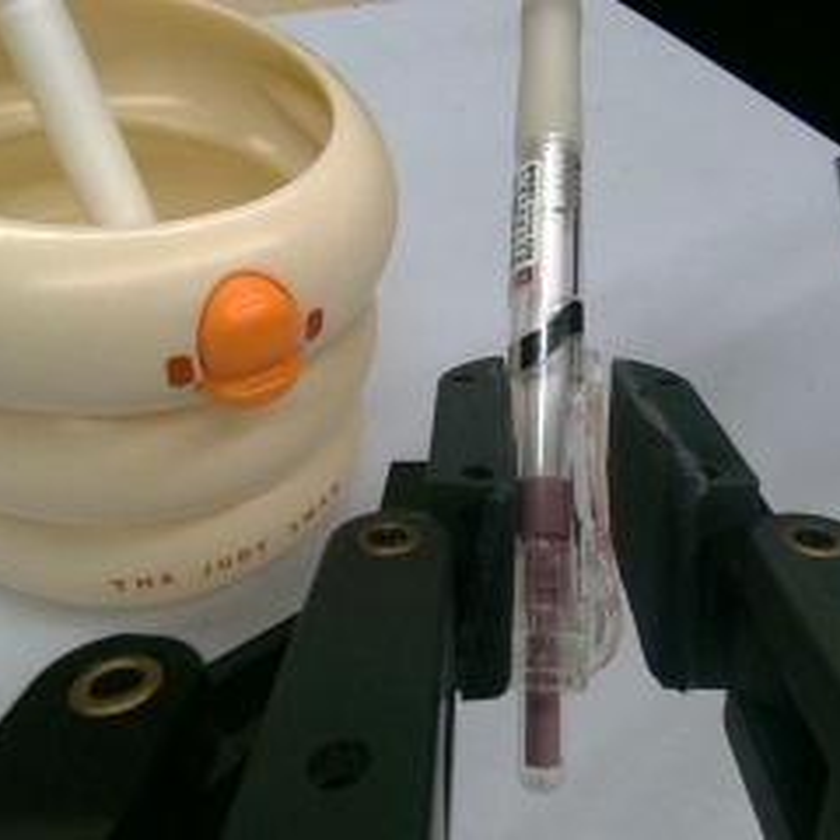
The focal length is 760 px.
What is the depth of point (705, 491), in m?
0.076
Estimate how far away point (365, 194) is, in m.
0.130
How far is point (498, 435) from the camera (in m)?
0.085
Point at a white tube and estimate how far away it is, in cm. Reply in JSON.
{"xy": [71, 78], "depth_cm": 13.7}
